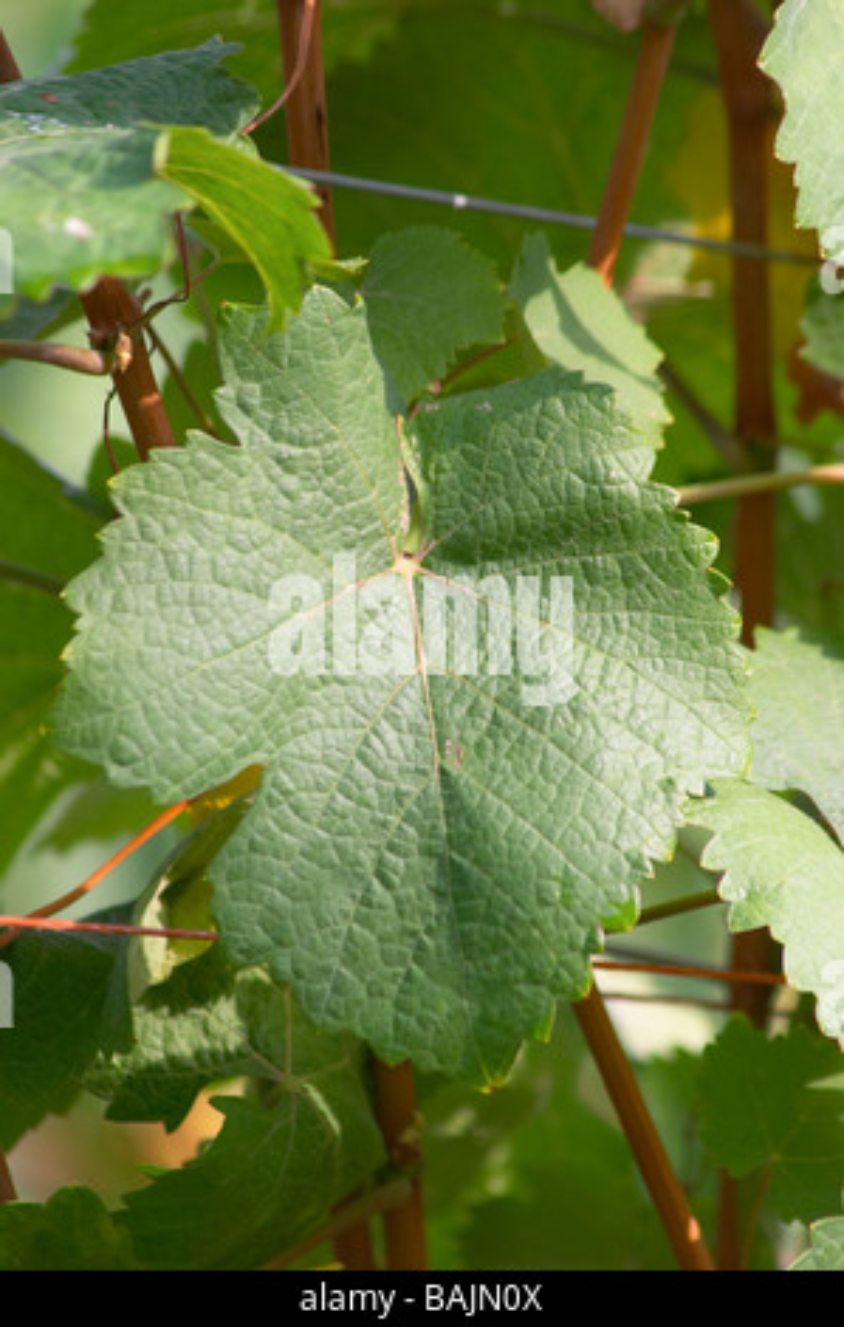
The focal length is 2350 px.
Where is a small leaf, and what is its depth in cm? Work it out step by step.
Location: (591, 334)
Edge pixels: (520, 255), (670, 422)
Span in pixels = sqrt((670 - 520)^2 + (422 - 255)^2) = 224 px
Real span: about 4.9 cm
Depth = focal length * real span / span in pixels = 2350 * 4.9 / 224 = 51.4 cm
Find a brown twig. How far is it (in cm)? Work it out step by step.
Location: (642, 1136)
Edge pixels: (588, 995), (698, 1269)
Span in pixels = sqrt((698 - 588)^2 + (1269 - 995)^2) = 295 px
Real span: about 6.3 cm
Depth = focal length * real span / span in pixels = 2350 * 6.3 / 295 = 50.2 cm
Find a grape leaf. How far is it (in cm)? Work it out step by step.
Location: (413, 758)
Edge pixels: (261, 317), (543, 1029)
Span in pixels = sqrt((543 - 261)^2 + (1029 - 317)^2) = 766 px
Real span: about 14.1 cm
Depth = focal length * real span / span in pixels = 2350 * 14.1 / 766 = 43.3 cm
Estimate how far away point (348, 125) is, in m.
0.670
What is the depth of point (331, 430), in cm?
44.5
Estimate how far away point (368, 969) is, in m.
0.424
